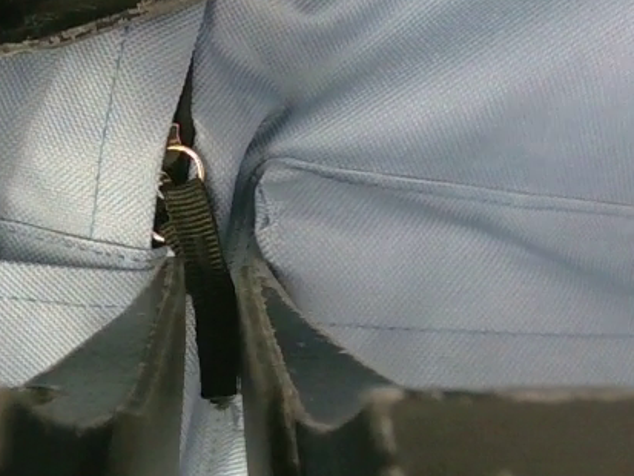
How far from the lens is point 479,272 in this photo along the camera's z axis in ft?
0.575

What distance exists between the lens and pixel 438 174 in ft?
0.569

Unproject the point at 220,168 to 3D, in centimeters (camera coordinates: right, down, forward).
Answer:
(-2.3, -1.6, 15.3)

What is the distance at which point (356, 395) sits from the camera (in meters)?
0.077

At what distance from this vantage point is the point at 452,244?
173mm

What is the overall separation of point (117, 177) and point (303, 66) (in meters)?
0.053

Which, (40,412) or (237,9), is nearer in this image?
(40,412)

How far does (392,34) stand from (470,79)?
0.88 inches

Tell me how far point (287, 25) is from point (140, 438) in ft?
0.382

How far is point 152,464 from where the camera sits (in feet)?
0.235

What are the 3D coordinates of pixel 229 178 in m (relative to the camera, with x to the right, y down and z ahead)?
(-0.021, -0.014, 0.154)

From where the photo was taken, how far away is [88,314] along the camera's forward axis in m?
0.135

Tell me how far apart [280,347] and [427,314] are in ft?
0.276

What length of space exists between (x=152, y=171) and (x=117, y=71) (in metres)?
0.022

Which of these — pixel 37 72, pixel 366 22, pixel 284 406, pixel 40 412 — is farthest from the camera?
pixel 366 22

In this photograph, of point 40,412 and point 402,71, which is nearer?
point 40,412

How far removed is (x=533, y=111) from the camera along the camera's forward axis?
173mm

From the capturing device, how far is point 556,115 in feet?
0.575

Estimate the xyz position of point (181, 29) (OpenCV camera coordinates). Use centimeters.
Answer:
(-2.9, -4.5, 13.7)

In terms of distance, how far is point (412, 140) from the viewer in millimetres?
170

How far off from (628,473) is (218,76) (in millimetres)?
133

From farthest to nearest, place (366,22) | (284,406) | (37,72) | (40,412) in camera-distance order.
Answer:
(366,22)
(37,72)
(284,406)
(40,412)

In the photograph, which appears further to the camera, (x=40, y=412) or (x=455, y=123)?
(x=455, y=123)
